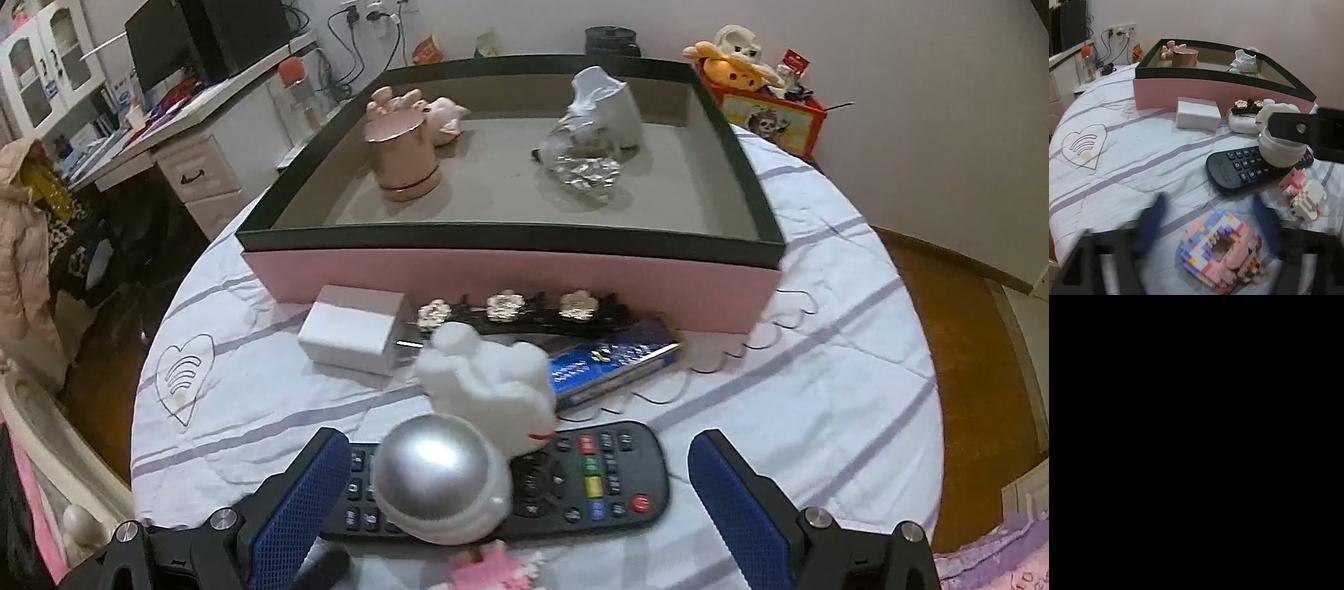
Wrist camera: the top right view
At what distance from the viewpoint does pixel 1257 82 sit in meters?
0.18

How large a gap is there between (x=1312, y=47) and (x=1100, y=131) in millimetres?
1658

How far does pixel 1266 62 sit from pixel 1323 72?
145.8 centimetres

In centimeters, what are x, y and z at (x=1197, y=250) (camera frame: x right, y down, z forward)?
(0.0, 6.3, 8.0)

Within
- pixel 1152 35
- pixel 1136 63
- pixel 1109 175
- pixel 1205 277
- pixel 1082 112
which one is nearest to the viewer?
pixel 1205 277

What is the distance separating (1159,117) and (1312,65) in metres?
1.64

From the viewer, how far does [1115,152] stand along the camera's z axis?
138 mm

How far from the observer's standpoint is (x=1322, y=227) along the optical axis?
101mm

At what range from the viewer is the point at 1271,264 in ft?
0.27

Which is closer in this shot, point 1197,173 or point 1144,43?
point 1197,173

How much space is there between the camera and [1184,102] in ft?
0.57

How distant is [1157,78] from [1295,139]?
156mm

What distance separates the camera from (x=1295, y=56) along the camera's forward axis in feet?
3.25

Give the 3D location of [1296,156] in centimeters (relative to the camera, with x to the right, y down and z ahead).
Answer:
(8.4, 0.7, 11.1)

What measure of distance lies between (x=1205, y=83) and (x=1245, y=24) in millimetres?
1124

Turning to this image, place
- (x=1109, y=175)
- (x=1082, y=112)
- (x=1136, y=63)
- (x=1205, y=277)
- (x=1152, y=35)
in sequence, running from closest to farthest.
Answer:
(x=1205, y=277)
(x=1109, y=175)
(x=1082, y=112)
(x=1136, y=63)
(x=1152, y=35)

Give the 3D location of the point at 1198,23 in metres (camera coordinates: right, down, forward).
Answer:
(-0.005, -0.886, 0.839)

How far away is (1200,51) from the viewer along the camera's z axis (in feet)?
1.09

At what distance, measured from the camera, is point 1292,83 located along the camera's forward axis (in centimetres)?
24.7

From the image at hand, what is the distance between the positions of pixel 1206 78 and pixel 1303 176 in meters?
0.15

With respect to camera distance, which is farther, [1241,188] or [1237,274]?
[1241,188]

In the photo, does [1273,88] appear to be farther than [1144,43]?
No

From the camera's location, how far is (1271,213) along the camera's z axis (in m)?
0.08
